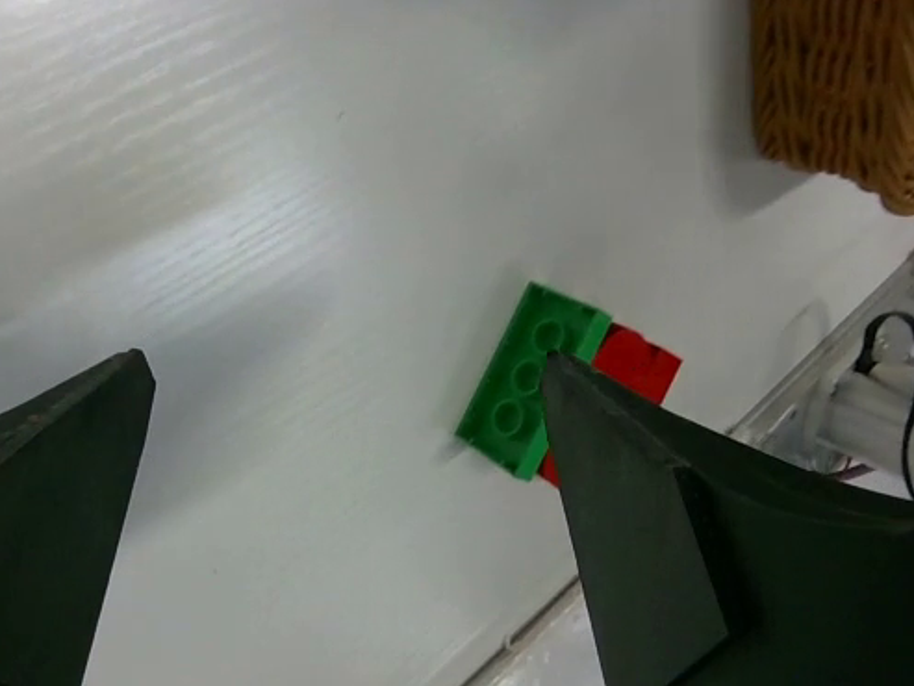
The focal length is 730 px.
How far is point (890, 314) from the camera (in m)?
0.44
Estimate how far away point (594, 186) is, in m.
0.27
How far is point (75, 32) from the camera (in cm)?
15.3
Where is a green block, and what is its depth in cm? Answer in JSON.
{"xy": [503, 425], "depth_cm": 25.6}
